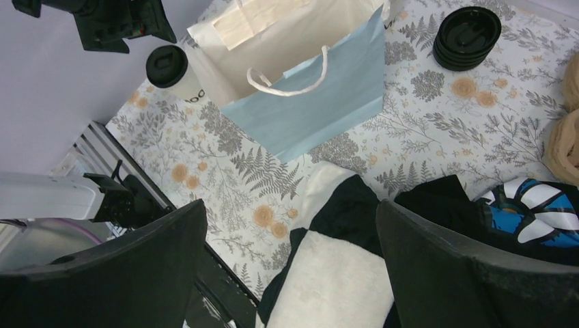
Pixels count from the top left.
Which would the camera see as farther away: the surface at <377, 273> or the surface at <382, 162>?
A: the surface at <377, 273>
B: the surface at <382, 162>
B
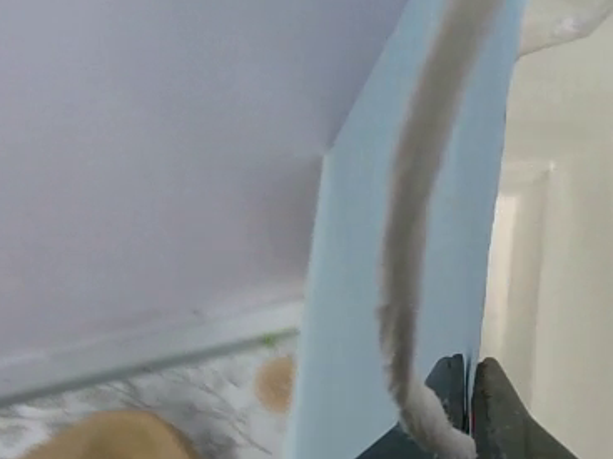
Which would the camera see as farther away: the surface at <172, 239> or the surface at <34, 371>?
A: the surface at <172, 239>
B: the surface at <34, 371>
B
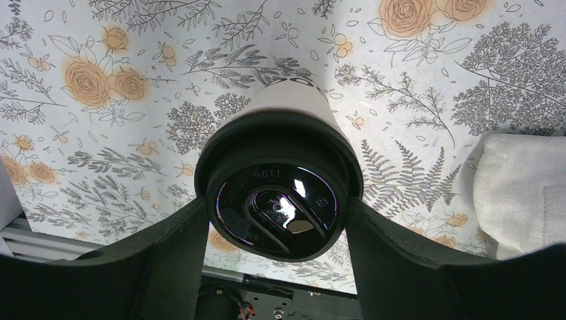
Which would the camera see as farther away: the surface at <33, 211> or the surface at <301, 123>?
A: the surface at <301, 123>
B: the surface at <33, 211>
B
